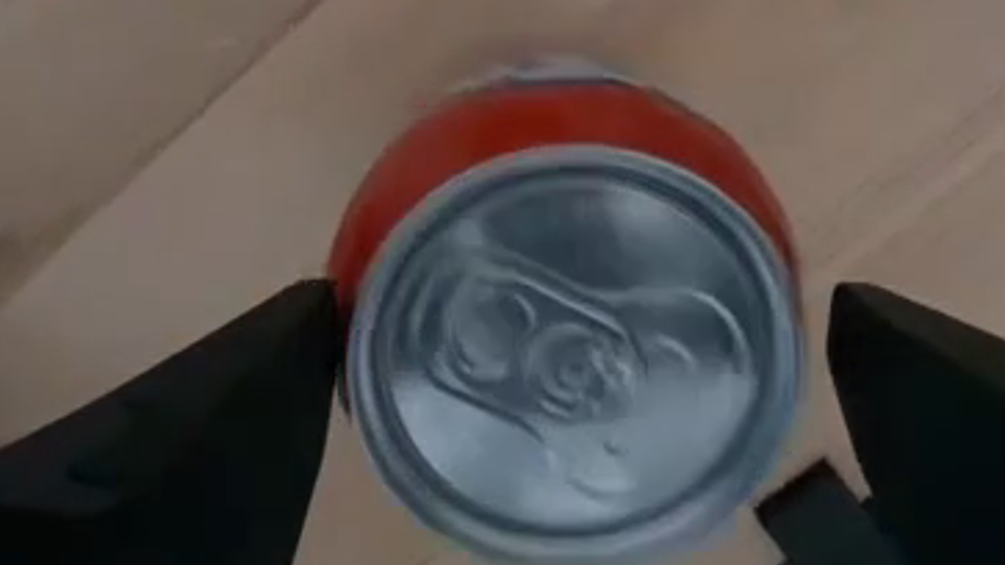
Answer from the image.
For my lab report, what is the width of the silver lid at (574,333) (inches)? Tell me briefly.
roughly 1.9 inches
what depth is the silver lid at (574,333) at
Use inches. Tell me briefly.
The silver lid at (574,333) sits about 3.8 inches away.
